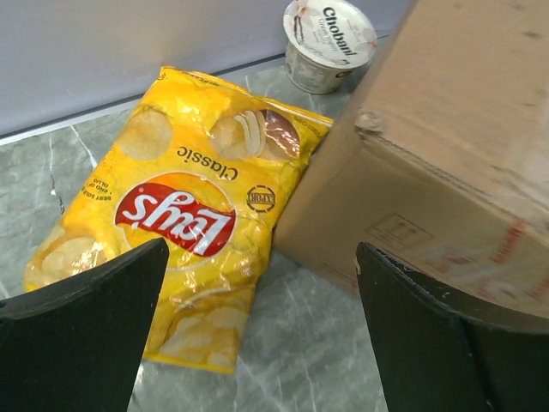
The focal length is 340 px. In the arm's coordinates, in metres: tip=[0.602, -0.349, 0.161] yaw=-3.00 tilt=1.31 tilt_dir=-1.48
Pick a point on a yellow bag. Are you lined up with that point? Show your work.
Yellow bag: at (201, 171)
Spot straight below the gripper: (234, 290)
Offset right in the picture ≈ -0.034 m
Offset up in the picture ≈ 0.095 m
Picture right, in the arm's axes = (cos(yaw), sin(yaw)) = (cos(-3.00), sin(-3.00)) = (-0.990, -0.141)
Picture up, in the arm's axes = (-sin(yaw), cos(yaw)) = (0.141, -0.990)
Move = offset right * picture right + offset up * picture up = -0.034 * (-0.990, -0.141) + 0.095 * (0.141, -0.990) = (0.047, -0.089) m
Goal = tip + move = (0.602, -0.349) + (0.047, -0.089) = (0.649, -0.438) m
Distance to move = sqrt(0.047^2 + (-0.089)^2) = 0.101 m
Lined up (within 0.02 m)? 0.101 >= 0.02, so no
